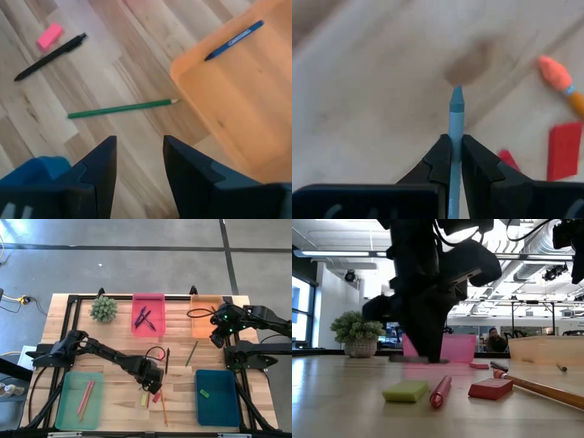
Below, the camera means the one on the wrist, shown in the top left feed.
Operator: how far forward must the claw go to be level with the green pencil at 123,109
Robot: Roughly 18.7 cm
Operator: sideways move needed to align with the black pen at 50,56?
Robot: Left 13.0 cm
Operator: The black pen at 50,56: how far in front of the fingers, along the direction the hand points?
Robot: Roughly 23.7 cm
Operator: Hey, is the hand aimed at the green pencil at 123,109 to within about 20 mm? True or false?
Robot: False
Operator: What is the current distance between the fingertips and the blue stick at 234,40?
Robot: Roughly 24.2 cm
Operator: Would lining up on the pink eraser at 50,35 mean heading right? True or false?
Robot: False
